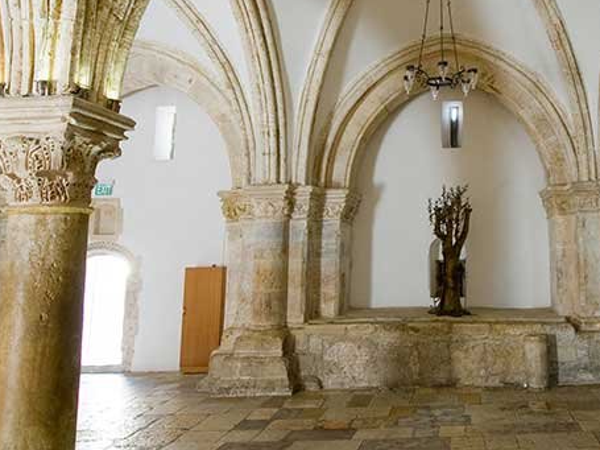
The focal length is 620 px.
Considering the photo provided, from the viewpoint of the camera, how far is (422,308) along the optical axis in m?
9.45

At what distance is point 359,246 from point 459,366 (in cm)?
270

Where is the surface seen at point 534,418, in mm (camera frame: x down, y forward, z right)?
(1895, 6097, 2325)

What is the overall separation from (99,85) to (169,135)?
19.2ft

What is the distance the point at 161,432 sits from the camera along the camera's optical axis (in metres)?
6.65

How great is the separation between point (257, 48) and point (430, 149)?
3.30 metres

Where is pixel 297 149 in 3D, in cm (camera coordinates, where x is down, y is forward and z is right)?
(-103, 847, 1)

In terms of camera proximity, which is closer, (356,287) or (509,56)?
(509,56)

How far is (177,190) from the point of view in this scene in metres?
10.5

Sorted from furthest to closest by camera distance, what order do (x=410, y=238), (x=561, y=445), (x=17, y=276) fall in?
(x=410, y=238), (x=561, y=445), (x=17, y=276)

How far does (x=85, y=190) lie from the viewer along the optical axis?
14.2 ft

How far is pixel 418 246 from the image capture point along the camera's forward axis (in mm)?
9734

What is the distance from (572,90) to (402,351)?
4.06m

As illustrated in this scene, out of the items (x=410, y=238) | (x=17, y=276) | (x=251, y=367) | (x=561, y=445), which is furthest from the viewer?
(x=410, y=238)

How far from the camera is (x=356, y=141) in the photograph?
355 inches

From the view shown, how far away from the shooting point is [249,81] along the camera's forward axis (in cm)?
829

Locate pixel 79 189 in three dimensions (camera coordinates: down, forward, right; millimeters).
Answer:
(-256, 4262, -1314)

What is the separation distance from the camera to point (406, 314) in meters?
8.75

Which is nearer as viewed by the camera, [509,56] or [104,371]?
[509,56]

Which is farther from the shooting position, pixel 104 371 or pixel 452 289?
pixel 104 371

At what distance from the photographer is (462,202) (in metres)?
9.26

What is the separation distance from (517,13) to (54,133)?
5978 millimetres

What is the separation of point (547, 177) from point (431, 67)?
2330 millimetres
